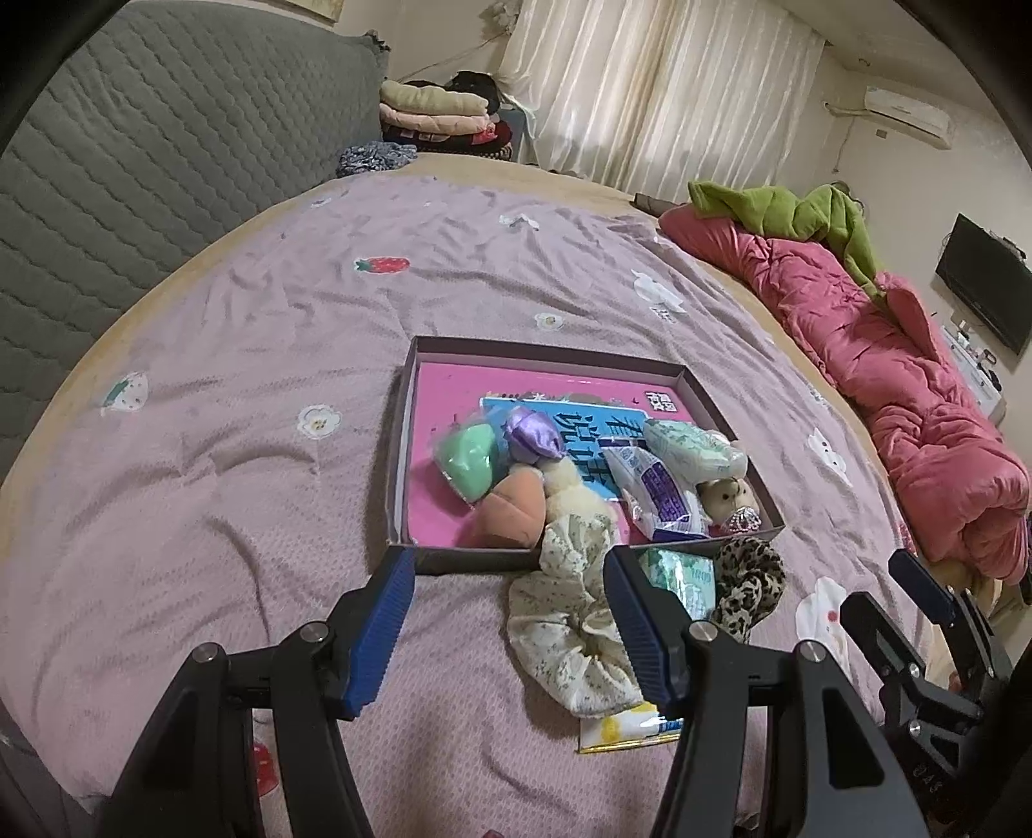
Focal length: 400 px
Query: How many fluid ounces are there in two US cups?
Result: There are 16 US fluid ounces in two US cups.
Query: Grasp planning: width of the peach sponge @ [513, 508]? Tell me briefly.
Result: Around 3.8 cm, I'd say.
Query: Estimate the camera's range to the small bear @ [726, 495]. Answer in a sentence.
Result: It's roughly 27.7 cm from the lens.
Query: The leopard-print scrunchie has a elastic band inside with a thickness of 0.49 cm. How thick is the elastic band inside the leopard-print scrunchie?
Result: 0.49 cm
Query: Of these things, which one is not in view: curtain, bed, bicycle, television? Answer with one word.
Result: Bicycle
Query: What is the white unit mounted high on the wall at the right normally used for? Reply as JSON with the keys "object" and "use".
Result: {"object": "air conditioner", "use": "cooling or heating the air in a room"}
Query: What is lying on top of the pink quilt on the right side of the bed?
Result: A green blanket or cloth is lying on top of the pink quilt.
